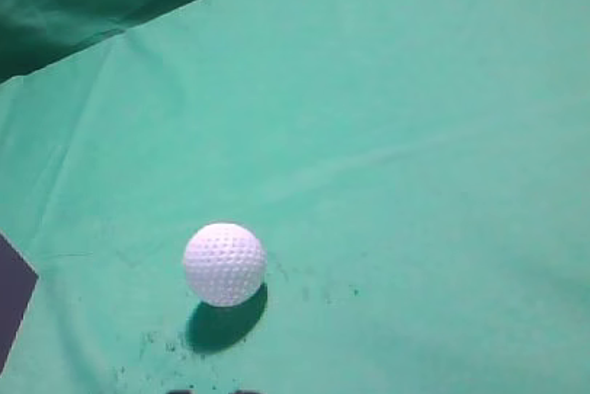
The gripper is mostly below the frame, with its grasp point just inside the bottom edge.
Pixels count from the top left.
Q1. gripper axis vs the small white dimpled ball at x=223, y=263: inside 3.4cm?
A1. no

Q2. How far ahead of the fingertips is the small white dimpled ball at x=223, y=263, measured along the gripper's pointing direction in centimetres?
A2. 17.0

